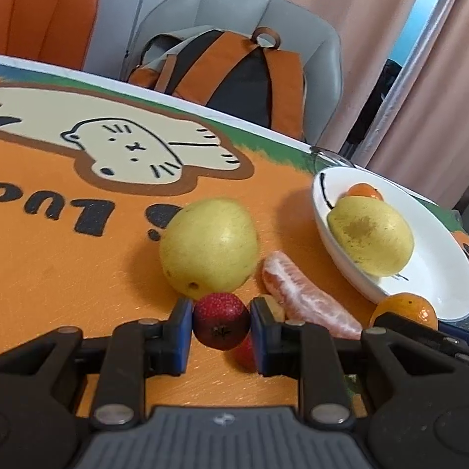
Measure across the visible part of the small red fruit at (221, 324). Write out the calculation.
Actual size ≈ 2.2 cm
Opposite edges: (221, 292), (222, 351)
Apparent size = √((222 - 221)² + (351 - 292)²) = 59 px
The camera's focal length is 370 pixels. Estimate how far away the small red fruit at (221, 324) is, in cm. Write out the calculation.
Depth = focal length × actual size / apparent size = 370 × 2.2 / 59 = 13.8 cm
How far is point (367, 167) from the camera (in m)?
1.72
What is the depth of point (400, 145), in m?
1.62
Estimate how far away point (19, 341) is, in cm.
17.3
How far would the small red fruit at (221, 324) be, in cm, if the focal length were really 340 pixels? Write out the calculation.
Depth = focal length × actual size / apparent size = 340 × 2.2 / 59 = 12.7 cm
